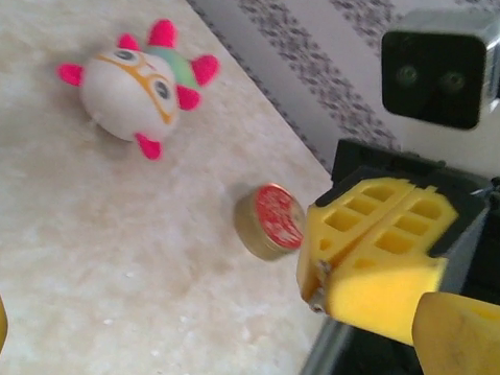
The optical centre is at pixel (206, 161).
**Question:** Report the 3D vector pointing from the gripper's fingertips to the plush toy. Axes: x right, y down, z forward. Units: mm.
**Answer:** (-77, -110, 349)

